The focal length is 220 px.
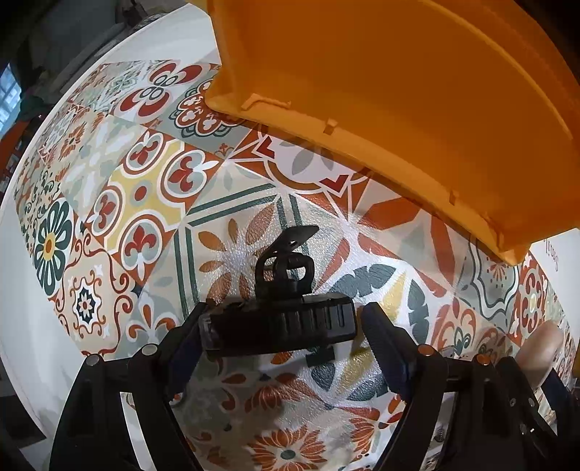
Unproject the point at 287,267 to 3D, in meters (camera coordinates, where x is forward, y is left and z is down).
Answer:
(0.094, 0.000, 0.009)

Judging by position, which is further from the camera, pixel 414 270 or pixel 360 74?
pixel 414 270

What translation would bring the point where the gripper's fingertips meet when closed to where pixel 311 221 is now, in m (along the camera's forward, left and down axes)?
(0.001, -0.014, -0.049)

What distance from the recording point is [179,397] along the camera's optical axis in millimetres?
107

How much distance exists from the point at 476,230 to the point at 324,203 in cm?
11.3

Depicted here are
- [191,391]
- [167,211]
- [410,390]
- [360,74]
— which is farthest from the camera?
[167,211]

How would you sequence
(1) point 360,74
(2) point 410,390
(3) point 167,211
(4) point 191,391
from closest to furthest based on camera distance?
(2) point 410,390, (1) point 360,74, (4) point 191,391, (3) point 167,211

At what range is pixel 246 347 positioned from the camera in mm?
91

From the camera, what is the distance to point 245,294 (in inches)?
4.79

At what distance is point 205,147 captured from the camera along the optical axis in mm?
141

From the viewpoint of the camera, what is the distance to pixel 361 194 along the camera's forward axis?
135 mm

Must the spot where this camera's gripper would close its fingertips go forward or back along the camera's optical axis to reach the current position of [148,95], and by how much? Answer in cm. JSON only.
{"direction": "forward", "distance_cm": 2.8}

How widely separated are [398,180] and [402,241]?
0.038m

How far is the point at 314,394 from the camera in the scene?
0.361 ft

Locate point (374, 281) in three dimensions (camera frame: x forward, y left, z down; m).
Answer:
(0.124, -0.051, 0.021)

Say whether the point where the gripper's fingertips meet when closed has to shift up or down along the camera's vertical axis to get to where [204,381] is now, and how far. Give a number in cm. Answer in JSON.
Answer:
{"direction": "down", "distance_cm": 4.7}

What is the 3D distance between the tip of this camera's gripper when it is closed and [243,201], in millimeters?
67

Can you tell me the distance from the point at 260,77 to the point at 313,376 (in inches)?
7.18

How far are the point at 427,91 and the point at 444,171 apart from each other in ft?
0.198

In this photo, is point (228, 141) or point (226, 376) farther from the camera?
point (228, 141)

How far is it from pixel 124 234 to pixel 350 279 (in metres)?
0.155

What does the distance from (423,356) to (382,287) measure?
2.38 inches

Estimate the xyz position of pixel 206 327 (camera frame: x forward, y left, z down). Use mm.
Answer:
(92, 37, 37)

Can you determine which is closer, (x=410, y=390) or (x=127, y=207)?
(x=410, y=390)

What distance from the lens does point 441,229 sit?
0.132 m

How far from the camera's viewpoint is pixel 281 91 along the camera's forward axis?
115 mm

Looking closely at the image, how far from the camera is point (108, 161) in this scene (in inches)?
5.58
